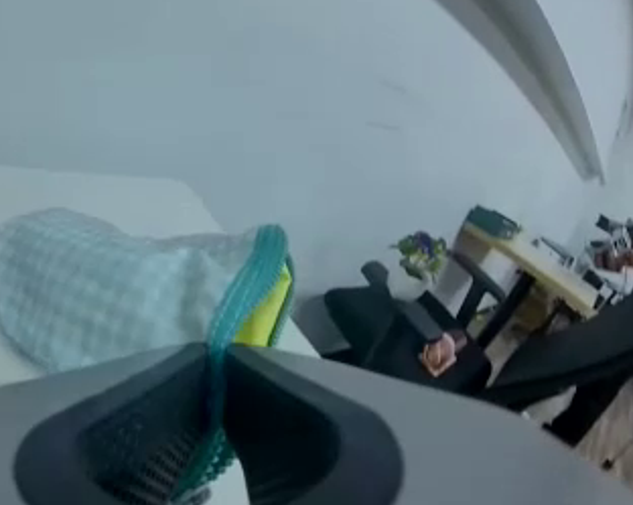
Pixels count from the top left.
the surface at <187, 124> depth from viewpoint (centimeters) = 48.5
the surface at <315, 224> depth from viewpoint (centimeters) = 82.0
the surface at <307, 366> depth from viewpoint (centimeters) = 9.6
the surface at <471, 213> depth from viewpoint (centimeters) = 131.3
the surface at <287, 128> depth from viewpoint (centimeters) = 61.1
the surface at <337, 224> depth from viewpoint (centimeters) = 87.2
